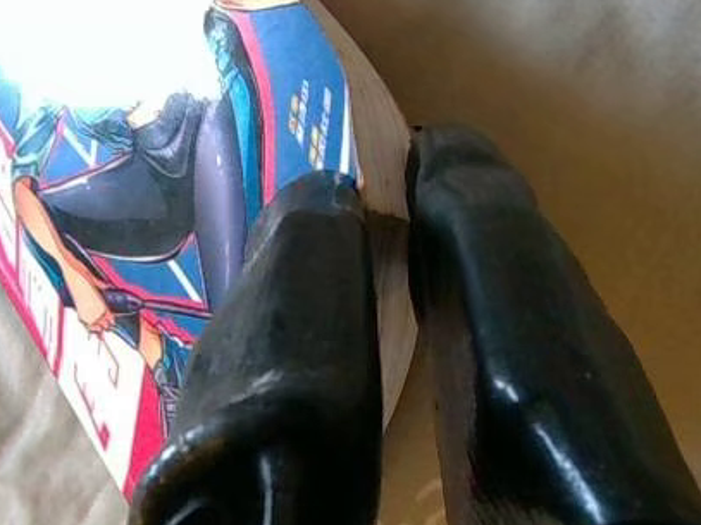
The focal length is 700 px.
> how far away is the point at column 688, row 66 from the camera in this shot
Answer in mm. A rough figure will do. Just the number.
100
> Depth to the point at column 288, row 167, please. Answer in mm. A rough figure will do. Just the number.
113
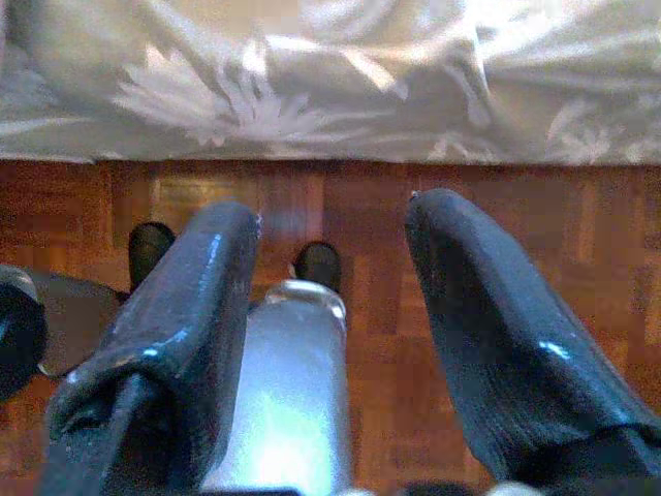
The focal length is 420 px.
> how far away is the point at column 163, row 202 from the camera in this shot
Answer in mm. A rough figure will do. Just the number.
665
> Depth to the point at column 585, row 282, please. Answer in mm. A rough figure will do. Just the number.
710
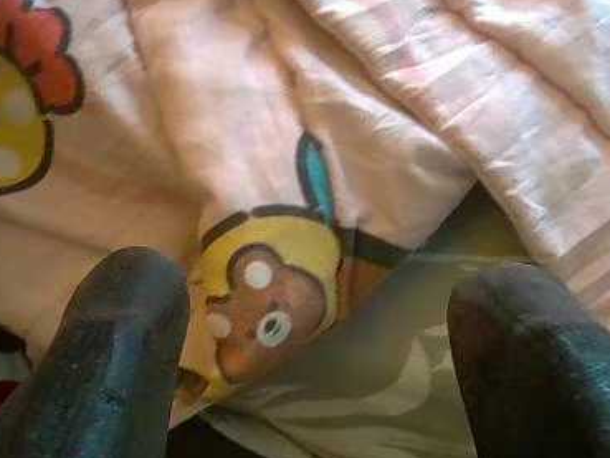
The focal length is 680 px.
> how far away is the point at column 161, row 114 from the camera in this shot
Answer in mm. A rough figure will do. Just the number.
233
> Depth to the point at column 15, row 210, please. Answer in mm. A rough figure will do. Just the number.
251
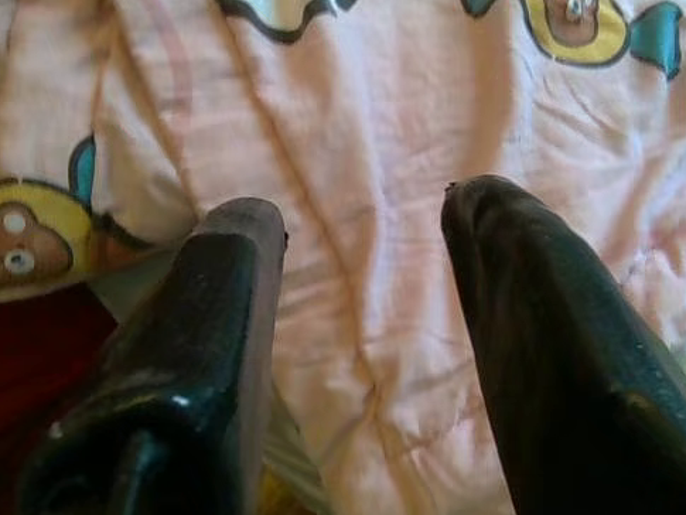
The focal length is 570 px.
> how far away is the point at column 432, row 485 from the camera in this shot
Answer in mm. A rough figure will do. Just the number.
250
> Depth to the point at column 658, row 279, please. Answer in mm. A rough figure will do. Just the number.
261
